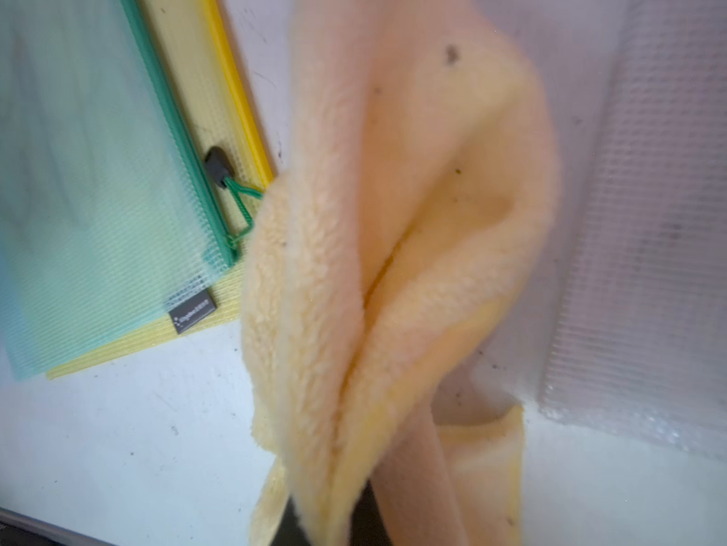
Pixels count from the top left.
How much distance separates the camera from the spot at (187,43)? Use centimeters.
13.8 centimeters
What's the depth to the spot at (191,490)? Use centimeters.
18.9 centimeters
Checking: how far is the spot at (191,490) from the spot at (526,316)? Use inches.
8.6 inches
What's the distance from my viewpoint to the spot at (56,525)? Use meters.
0.244 meters
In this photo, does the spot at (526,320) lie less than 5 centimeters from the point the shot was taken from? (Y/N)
N
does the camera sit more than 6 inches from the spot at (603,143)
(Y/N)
N
